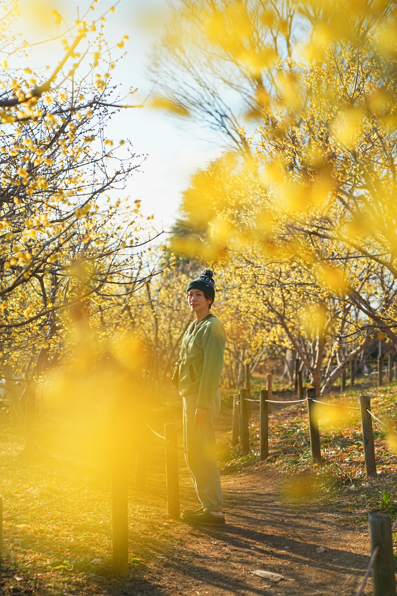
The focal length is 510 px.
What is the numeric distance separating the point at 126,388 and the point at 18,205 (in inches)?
599

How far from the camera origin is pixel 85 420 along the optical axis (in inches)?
581

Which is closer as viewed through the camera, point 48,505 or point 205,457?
point 205,457

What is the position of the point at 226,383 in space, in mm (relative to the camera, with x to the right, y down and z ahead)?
(1789, 5422, 32094)

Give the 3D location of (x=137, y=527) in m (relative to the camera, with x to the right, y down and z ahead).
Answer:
(-0.60, 2.27, 5.04)

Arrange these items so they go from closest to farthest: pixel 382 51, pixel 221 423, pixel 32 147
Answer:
pixel 32 147, pixel 382 51, pixel 221 423

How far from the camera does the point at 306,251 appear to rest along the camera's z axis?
978 centimetres

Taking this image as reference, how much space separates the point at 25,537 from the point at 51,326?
3.64 m

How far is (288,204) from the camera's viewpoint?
914cm

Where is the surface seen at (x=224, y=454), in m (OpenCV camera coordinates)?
(0.55, 3.26, 10.63)

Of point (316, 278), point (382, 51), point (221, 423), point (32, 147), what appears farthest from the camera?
point (221, 423)

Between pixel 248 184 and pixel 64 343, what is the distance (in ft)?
16.0

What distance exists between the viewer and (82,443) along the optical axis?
11141 mm

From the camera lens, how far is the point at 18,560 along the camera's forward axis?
385cm

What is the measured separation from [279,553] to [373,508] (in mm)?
1464

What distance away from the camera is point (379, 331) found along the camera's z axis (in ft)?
32.3

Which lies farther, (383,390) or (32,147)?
(383,390)

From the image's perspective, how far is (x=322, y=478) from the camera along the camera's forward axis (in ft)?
22.7

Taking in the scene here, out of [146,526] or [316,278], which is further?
[316,278]

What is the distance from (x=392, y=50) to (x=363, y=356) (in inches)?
1057

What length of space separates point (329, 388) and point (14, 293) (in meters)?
9.13

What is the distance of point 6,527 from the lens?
15.8ft

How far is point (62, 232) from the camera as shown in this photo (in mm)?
4598
